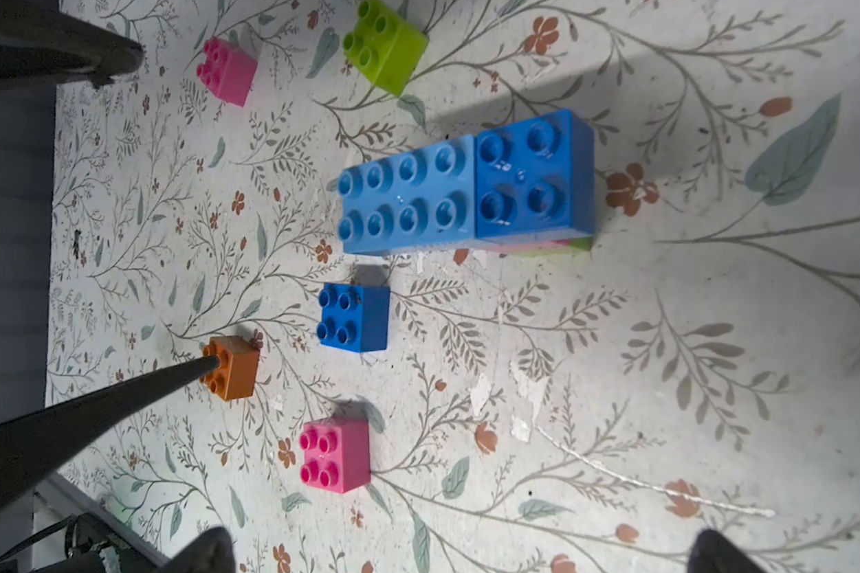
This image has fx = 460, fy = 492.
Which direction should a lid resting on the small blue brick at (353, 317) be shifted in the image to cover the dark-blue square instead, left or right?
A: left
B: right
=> B: right
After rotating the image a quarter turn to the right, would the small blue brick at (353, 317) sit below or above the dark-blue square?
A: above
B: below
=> A: above
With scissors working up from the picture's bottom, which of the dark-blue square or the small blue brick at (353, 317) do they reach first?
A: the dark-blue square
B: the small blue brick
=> B: the small blue brick
